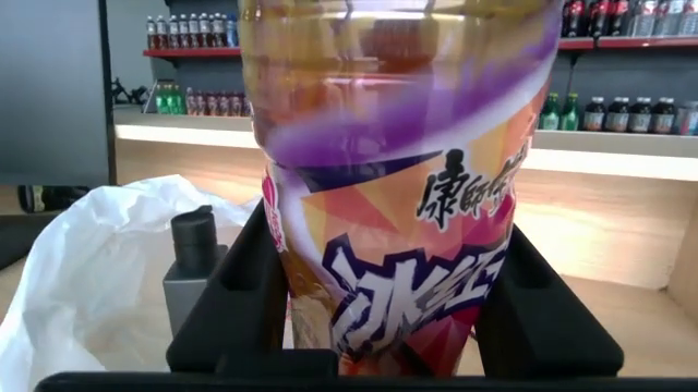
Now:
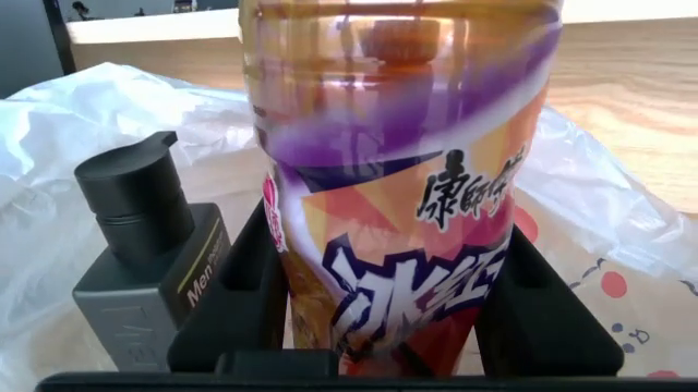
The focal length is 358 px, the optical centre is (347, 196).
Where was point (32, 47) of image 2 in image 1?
[98, 143]
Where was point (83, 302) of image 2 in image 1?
[175, 286]
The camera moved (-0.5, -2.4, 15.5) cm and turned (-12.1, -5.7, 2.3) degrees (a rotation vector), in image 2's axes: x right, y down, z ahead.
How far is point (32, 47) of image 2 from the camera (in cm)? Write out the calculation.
Same point in image 1: (98, 143)
Lens distortion: small
Without the rotation = (98, 143) rotated by (12.1, 5.7, -2.3) degrees = (133, 78)
Shift in x = 133 - 32 = 101 px
Pixels from centre = 133 - 347 = -214 px
Depth = (focal length * move right - pixels from centre * move ahead) / shift = (358 * (-0.5) - (-214) * 15.5) / 101 = (-179 - (-3317)) / 101 = 3138 / 101 = 31.1 cm
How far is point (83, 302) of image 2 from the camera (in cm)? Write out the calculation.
Same point in image 1: (175, 286)
Lens distortion: small
Without the rotation = (175, 286) rotated by (12.1, 5.7, -2.3) degrees = (223, 212)
Shift in x = 223 - 83 = 140 px
Pixels from centre = 223 - 347 = -124 px
Depth = (focal length * move right - pixels from centre * move ahead) / shift = (358 * (-0.5) - (-124) * 15.5) / 140 = (-179 - (-1922)) / 140 = 1743 / 140 = 12.4 cm
